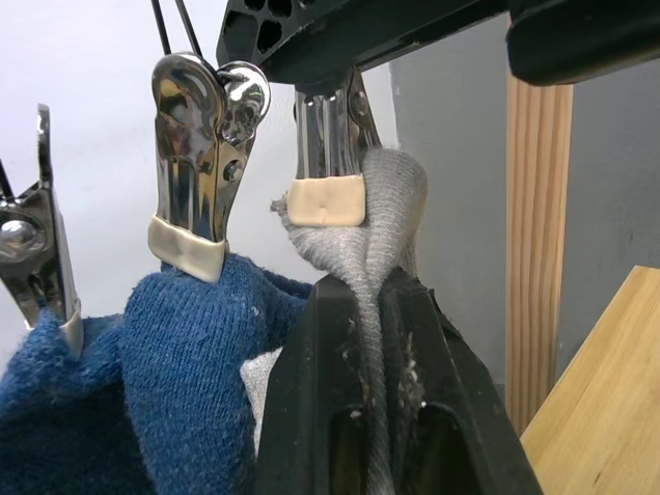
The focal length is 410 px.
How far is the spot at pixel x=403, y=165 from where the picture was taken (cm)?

Approximately 10.5 cm.

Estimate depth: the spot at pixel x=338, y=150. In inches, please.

The depth is 4.0 in.

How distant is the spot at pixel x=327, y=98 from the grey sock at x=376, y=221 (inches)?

They're about 1.3 in apart.

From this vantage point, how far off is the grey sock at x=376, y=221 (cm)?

9.7 cm, roughly.

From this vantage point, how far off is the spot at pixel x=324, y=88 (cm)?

9.8 cm from the camera.

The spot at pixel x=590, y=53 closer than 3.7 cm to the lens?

no

